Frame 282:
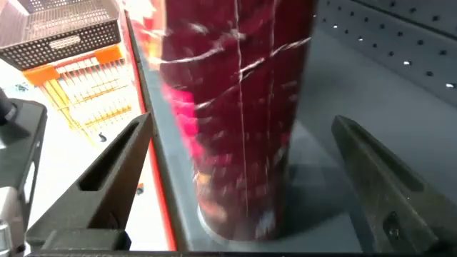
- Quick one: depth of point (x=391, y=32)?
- 27.8cm
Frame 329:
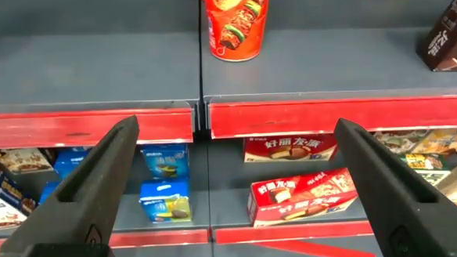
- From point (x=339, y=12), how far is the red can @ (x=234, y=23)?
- 22.6cm
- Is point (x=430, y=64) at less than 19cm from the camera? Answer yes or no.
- no
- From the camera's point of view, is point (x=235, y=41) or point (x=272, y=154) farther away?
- point (x=272, y=154)
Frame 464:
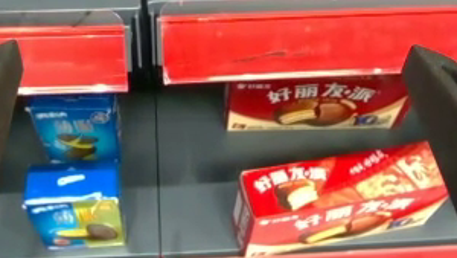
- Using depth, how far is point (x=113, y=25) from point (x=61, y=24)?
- 3.1cm
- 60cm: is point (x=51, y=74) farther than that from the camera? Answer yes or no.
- no
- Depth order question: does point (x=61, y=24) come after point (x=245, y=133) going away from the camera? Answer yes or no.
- no
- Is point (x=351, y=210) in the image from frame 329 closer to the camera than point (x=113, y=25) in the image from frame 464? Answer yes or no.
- no
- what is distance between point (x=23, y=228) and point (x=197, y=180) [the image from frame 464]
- 20.9cm
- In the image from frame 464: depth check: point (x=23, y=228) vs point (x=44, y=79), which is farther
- point (x=23, y=228)
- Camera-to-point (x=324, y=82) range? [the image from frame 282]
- 28.8cm
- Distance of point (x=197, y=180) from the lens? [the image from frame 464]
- 62.4cm
